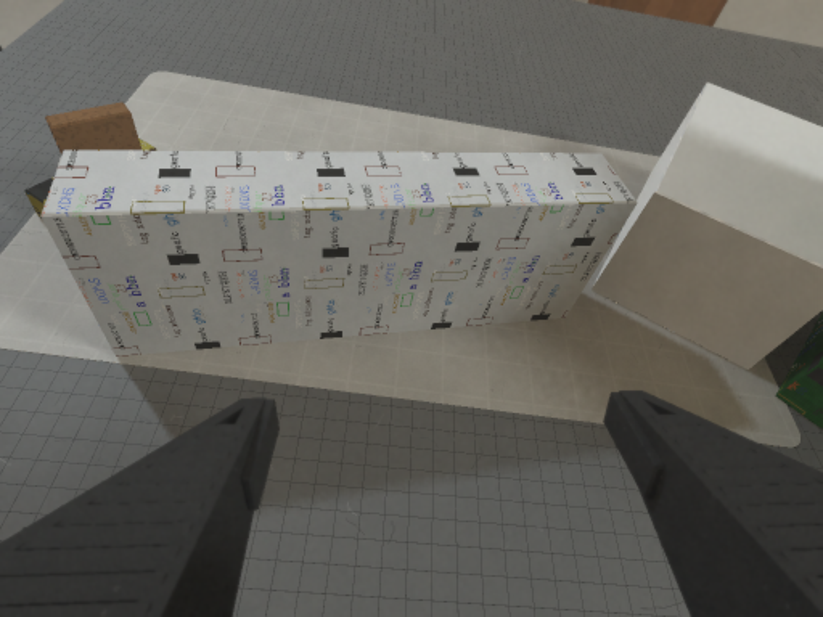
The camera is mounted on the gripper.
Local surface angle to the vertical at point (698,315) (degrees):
0°
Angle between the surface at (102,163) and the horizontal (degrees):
0°
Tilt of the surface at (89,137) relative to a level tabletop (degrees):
90°
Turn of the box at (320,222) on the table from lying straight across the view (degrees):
12°
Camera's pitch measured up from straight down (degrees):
40°
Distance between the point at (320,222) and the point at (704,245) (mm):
177 millimetres
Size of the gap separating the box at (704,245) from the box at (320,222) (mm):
24 millimetres
